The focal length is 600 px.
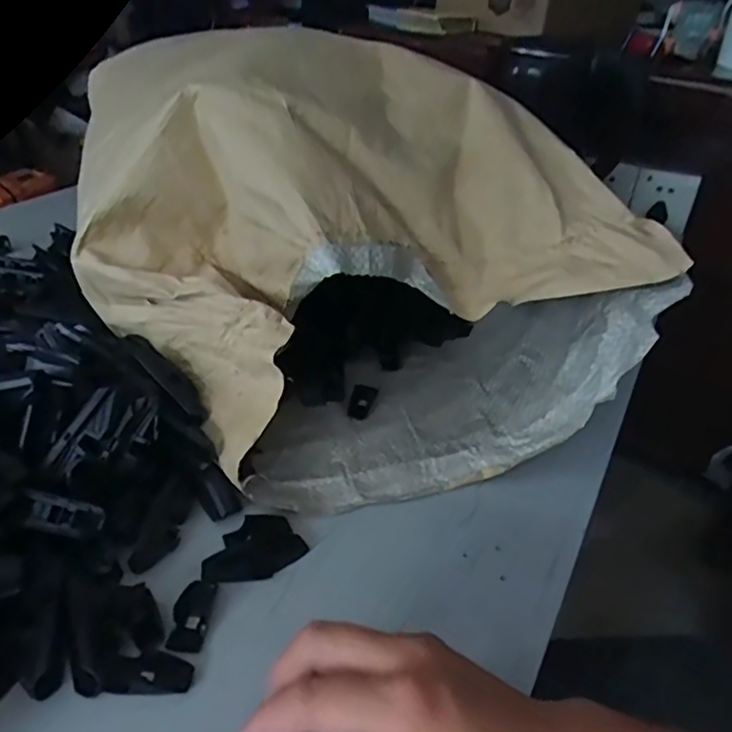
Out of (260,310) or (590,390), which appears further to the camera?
(590,390)

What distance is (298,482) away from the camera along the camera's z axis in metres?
0.427

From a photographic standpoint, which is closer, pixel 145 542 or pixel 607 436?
pixel 145 542

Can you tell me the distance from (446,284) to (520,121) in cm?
15.4

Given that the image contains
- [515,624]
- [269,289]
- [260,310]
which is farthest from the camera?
[269,289]

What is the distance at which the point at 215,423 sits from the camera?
1.396ft

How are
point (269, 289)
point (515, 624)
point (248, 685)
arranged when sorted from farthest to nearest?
point (269, 289), point (515, 624), point (248, 685)

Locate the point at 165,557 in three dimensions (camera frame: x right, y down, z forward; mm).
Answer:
(-125, 119, 376)

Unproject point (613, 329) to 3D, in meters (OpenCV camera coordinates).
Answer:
(0.182, -0.027, 0.445)

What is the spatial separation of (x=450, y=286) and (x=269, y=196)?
0.488 feet

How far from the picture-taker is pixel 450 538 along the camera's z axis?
401 mm

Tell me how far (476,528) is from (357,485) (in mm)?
87

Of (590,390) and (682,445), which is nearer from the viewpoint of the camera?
(590,390)

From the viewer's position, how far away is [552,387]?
481 millimetres

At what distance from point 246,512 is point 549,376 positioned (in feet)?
0.858

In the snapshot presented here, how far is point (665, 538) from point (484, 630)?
108.6cm

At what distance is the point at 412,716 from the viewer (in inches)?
8.88

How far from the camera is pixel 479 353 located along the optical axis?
0.559 meters

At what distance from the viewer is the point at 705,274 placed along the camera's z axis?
0.828 m

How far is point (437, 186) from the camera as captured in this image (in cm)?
44.7

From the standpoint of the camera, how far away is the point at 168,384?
43.6cm

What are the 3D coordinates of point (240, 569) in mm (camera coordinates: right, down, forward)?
(-75, 122, 364)

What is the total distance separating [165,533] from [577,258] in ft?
1.084
